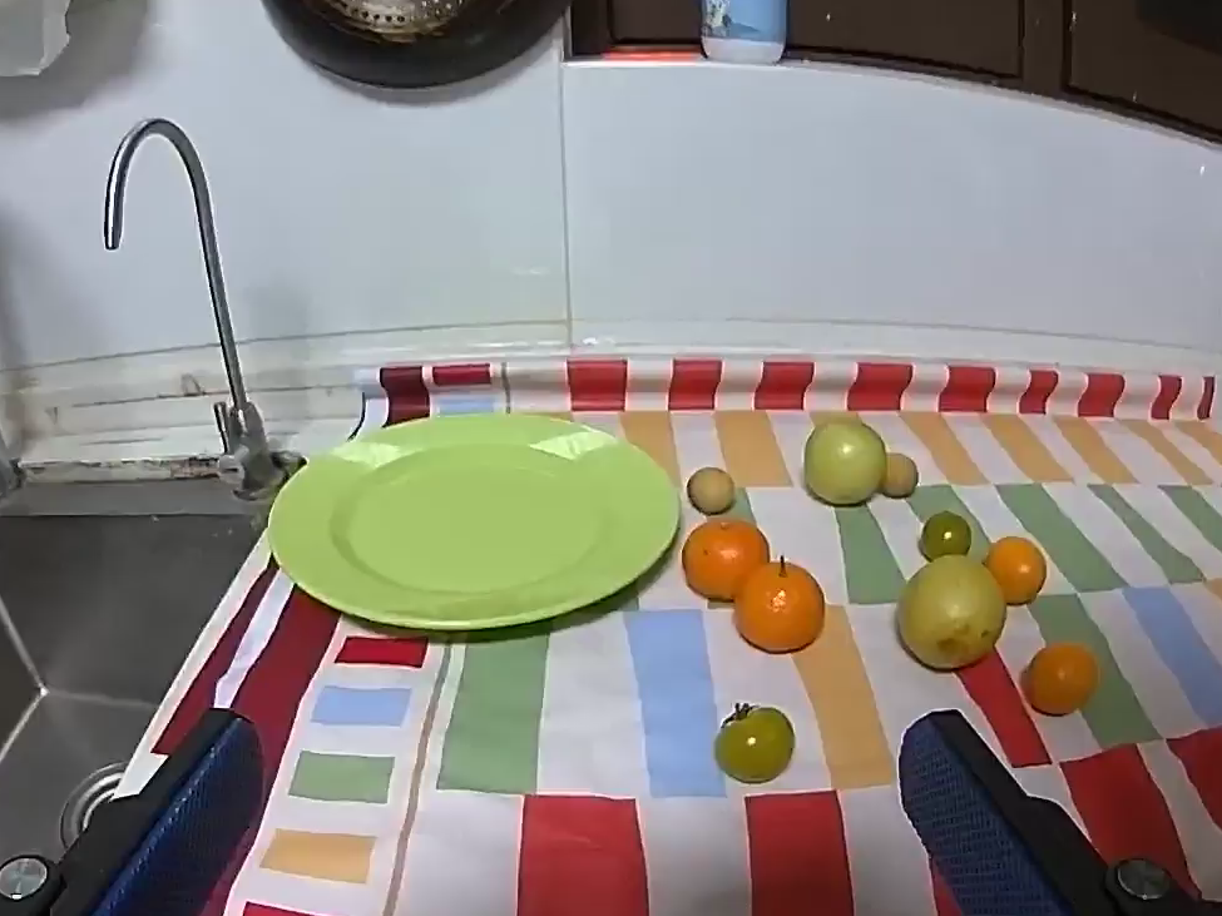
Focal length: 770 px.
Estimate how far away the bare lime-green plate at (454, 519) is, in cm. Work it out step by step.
Actual size ~ 21.2 cm
Edges: (270, 528), (677, 515)
Apparent size = sqrt((677 - 270)**2 + (528 - 515)**2) = 407 px
Depth = focal length * actual size / apparent size = 770 * 21.2 / 407 = 40.1 cm
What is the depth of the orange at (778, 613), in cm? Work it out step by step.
Actual size ~ 3.8 cm
Edges: (761, 648), (801, 568)
Apparent size = sqrt((801 - 761)**2 + (648 - 568)**2) = 89 px
Depth = focal length * actual size / apparent size = 770 * 3.8 / 89 = 32.9 cm
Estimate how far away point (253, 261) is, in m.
0.516
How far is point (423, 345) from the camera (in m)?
0.547
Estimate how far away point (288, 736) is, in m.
0.286
